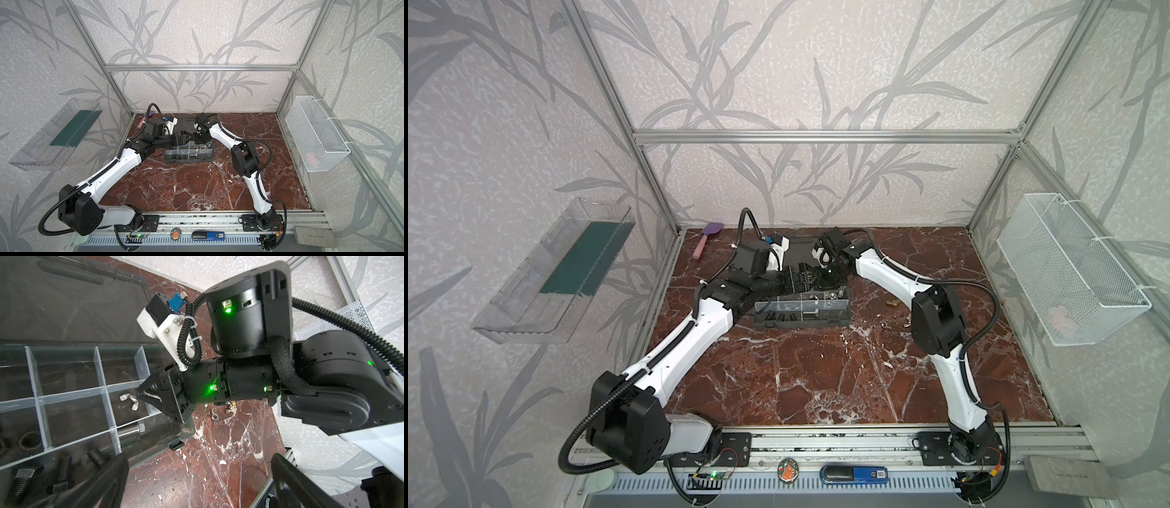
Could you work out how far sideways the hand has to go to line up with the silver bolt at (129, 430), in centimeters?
12.9 centimeters to the left, roughly.
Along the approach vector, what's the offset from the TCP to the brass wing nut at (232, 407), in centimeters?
32.9 centimeters.
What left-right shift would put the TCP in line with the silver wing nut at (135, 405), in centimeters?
That's 13.0 centimeters to the left.
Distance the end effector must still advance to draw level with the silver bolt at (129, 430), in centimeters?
13.5 centimeters ahead.
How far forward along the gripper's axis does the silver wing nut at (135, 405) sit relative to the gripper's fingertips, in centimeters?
17.6 centimeters ahead.
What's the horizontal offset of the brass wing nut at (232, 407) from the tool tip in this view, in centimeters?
Something like 11.1 centimeters to the right.
